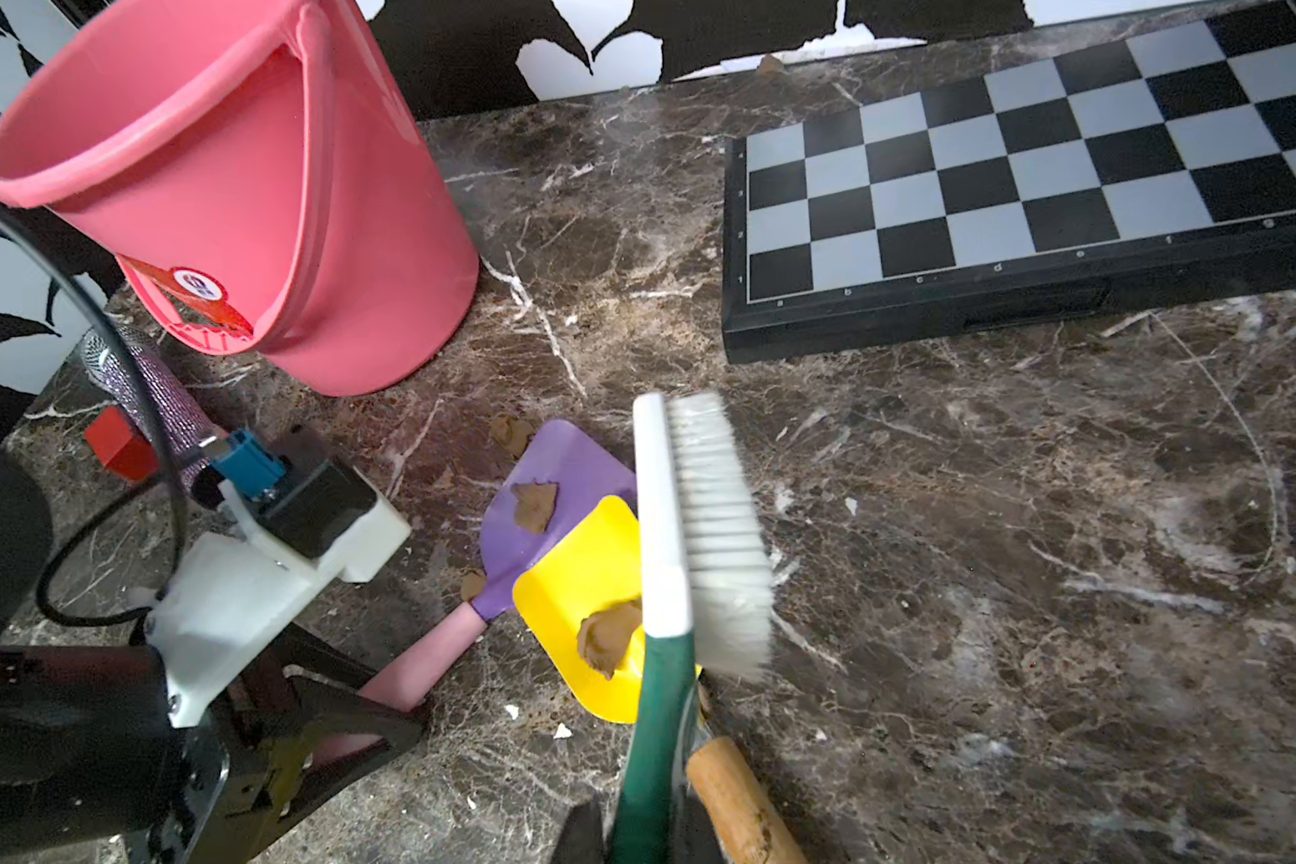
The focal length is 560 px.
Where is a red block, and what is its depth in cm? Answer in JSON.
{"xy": [122, 450], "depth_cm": 41.2}
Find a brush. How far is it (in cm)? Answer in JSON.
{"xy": [707, 568], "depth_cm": 11.9}
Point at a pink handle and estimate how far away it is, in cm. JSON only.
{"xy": [406, 680], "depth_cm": 26.8}
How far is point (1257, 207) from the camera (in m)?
0.232
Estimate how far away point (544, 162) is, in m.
0.452
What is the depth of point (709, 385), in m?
0.312
